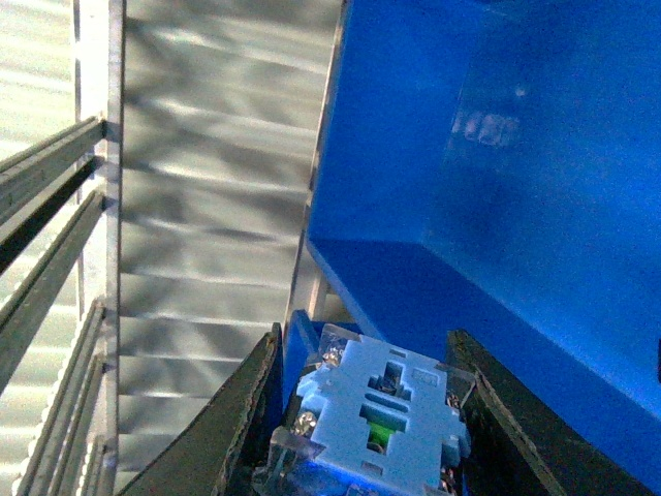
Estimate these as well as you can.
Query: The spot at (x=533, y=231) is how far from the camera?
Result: The spot at (x=533, y=231) appears at a camera distance of 433mm.
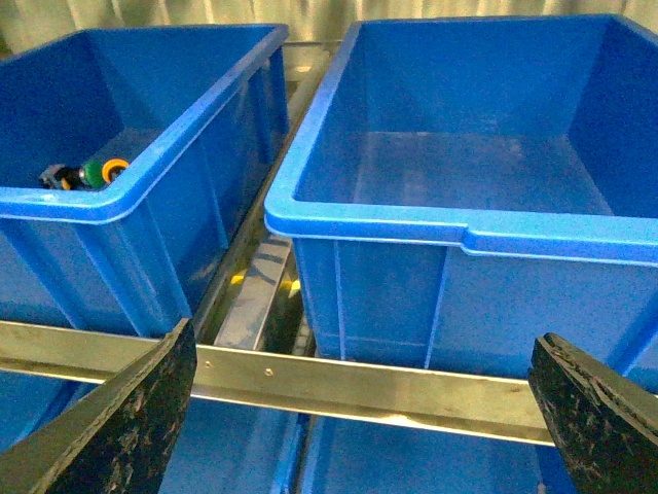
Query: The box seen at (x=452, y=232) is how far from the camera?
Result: The box seen at (x=452, y=232) appears at a camera distance of 214mm.
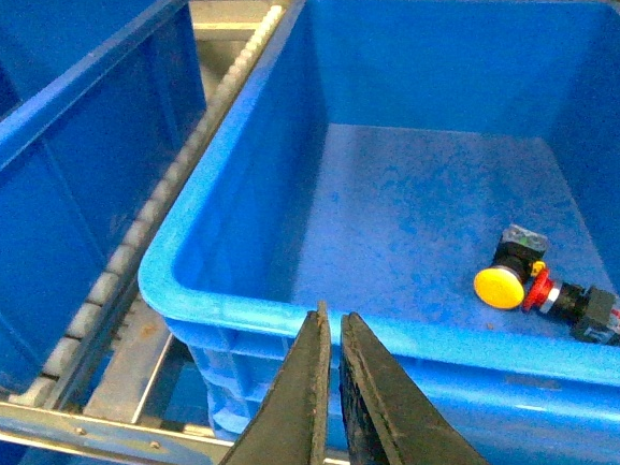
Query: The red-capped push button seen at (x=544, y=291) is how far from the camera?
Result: The red-capped push button seen at (x=544, y=291) appears at a camera distance of 343mm.
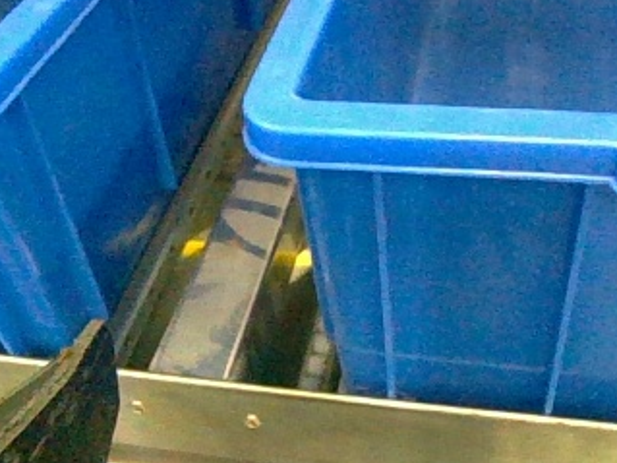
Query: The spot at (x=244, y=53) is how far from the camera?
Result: The spot at (x=244, y=53) appears at a camera distance of 586mm.
